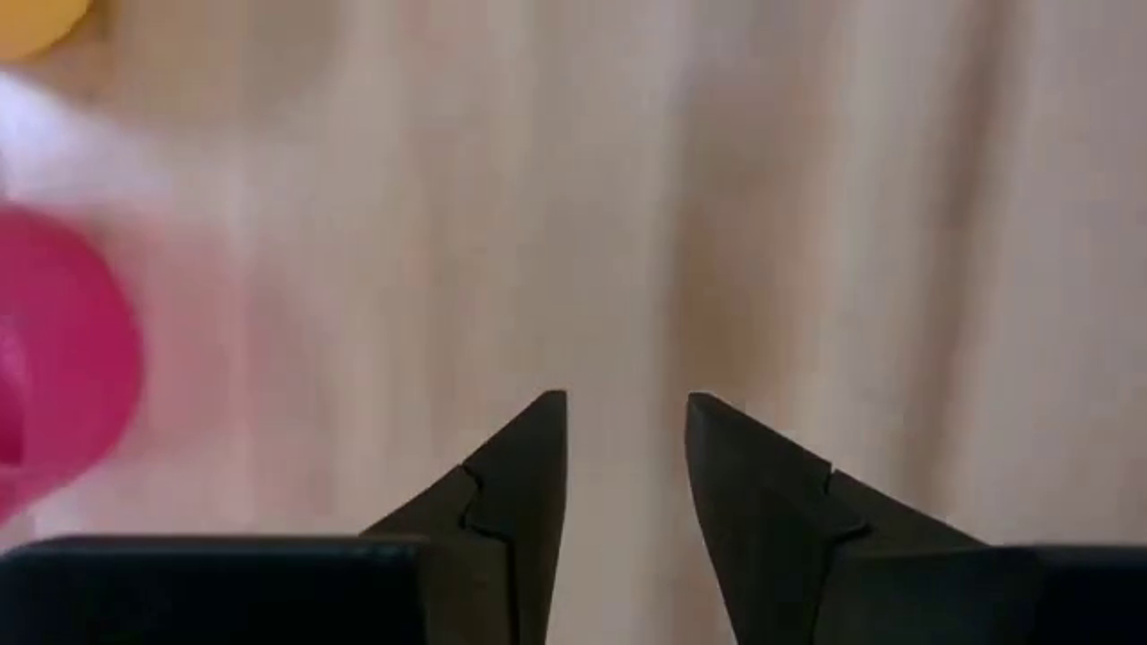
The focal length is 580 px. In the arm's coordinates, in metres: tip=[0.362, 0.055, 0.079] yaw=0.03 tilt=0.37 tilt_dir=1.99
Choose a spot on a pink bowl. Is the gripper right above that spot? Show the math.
Pink bowl: at (63, 366)
Going straight down, the gripper lands at: (645, 389)
Offset right in the picture ~ -0.179 m
Offset up in the picture ~ 0.006 m
Picture right, in the arm's axes = (cos(yaw), sin(yaw)) = (cos(0.03), sin(0.03)) = (1.000, 0.030)
Picture up, in the arm's axes = (-sin(yaw), cos(yaw)) = (-0.030, 1.000)
Move = offset right * picture right + offset up * picture up = -0.179 * (1.000, 0.030) + 0.006 * (-0.030, 1.000) = (-0.179, 0.001) m
New position = tip + move = (0.362, 0.055) + (-0.179, 0.001) = (0.183, 0.056) m
Distance to move = sqrt((-0.179)**2 + 0.001**2) = 0.179 m
Lined up (within 0.02 m)? 0.179 >= 0.02, so no
